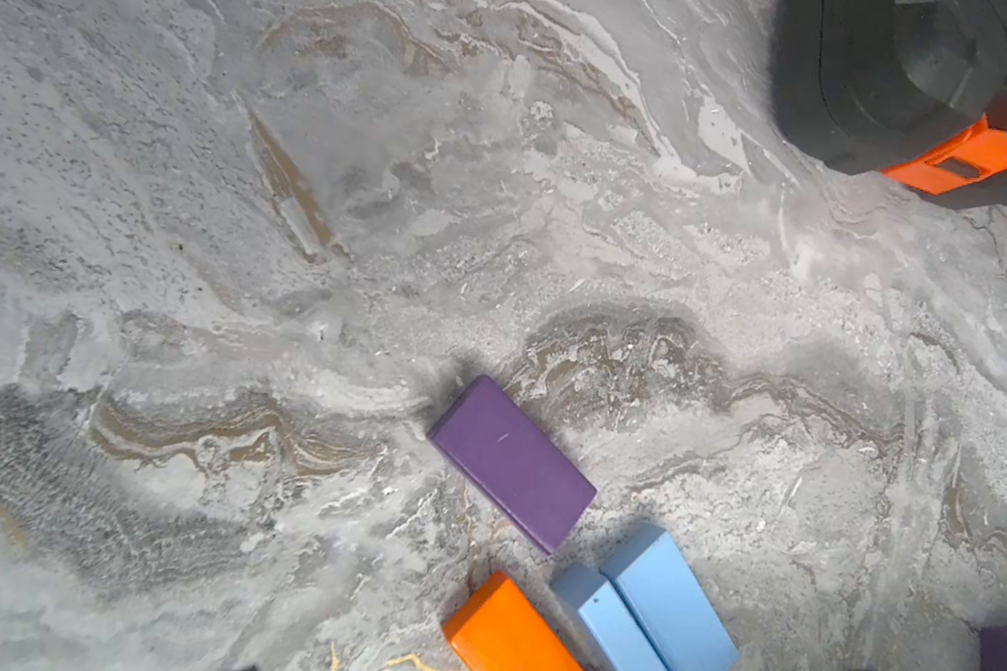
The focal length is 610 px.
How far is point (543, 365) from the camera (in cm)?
23.9
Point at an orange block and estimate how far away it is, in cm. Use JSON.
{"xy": [501, 637], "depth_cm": 21.1}
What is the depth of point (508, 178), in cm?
23.9
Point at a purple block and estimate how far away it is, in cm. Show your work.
Pixel: (489, 438)
Edge pixels: (454, 403), (577, 523)
Size in the image = sqrt((577 - 454)^2 + (523 - 403)^2) = 172 px
True size ≈ 6.1 cm
Distance from the camera = focal length * true size / size in the image = 610 * 6.1 / 172 = 21.6 cm
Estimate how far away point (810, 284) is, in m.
0.292
